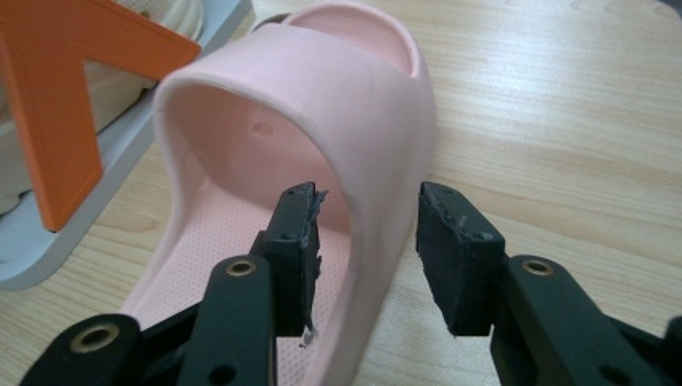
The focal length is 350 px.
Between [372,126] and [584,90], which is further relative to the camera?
[584,90]

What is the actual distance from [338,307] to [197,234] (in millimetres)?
90

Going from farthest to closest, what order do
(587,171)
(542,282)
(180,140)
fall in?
(587,171) > (180,140) > (542,282)

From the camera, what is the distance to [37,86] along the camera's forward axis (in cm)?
14.9

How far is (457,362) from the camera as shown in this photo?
13.4 cm

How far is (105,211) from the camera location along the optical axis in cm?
19.2

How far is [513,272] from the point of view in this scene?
0.068m

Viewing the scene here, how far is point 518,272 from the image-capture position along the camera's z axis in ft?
0.222

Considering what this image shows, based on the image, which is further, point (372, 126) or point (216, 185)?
point (216, 185)

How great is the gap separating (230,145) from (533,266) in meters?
0.143

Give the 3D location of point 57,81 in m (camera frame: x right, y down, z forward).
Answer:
(-0.127, -0.050, 0.155)

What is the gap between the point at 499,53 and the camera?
0.220 metres

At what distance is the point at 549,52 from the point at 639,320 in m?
0.160

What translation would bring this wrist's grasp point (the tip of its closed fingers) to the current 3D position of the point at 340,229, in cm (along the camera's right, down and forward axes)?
(-0.9, 1.1, 5.2)

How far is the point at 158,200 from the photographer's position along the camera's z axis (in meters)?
0.192

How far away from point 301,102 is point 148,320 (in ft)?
0.394

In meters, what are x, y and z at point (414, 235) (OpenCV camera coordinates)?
(0.034, 0.020, 0.163)

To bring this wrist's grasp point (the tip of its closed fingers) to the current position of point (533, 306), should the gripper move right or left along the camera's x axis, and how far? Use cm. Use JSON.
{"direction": "right", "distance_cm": 2.4}

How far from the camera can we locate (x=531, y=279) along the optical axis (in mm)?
65

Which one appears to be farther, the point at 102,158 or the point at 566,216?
the point at 102,158

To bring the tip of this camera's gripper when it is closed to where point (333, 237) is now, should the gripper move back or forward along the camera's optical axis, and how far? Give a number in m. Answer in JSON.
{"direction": "forward", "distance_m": 0.051}

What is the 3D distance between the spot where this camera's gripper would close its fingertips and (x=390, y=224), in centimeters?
1.5

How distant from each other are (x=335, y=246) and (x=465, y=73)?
137 mm

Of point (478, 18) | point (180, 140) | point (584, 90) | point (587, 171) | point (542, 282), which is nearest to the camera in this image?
point (542, 282)

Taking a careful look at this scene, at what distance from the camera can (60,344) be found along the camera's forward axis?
0.052 metres

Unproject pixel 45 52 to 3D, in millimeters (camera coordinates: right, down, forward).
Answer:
(-126, -60, 149)

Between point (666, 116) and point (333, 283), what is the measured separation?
19.3 centimetres
